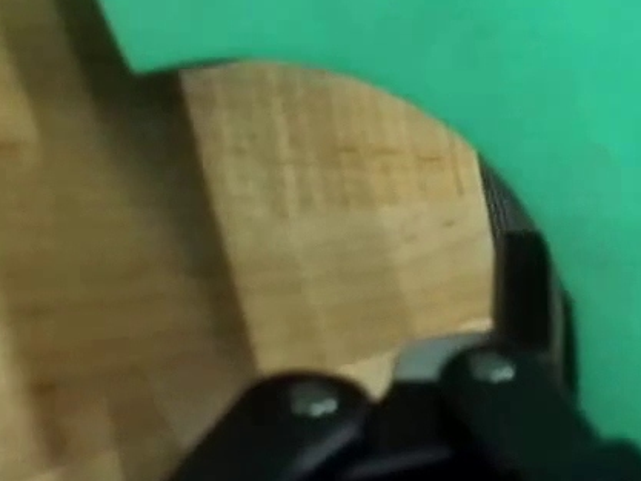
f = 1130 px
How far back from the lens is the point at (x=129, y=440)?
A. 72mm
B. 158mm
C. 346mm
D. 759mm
B
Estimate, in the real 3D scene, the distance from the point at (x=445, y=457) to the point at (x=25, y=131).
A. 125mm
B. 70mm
B
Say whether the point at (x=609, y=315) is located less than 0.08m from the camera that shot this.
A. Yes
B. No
B
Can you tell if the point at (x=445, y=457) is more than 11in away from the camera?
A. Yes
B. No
B
